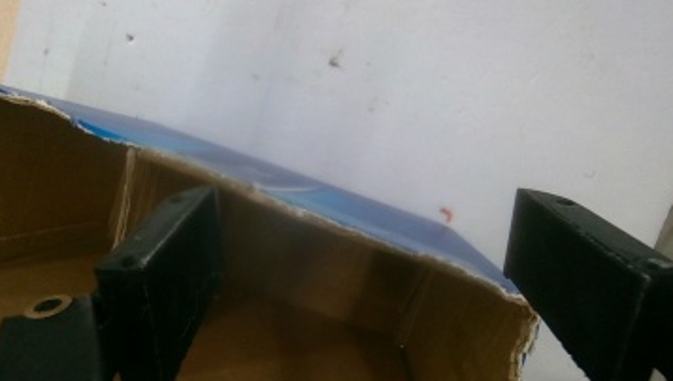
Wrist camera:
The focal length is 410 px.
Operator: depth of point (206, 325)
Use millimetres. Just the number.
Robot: 230
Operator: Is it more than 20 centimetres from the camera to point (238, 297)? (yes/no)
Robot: yes
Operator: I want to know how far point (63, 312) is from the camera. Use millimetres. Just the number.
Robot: 63
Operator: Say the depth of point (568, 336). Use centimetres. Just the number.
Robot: 8.4
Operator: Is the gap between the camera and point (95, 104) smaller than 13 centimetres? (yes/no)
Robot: no
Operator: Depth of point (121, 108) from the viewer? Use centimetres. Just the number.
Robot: 30.7
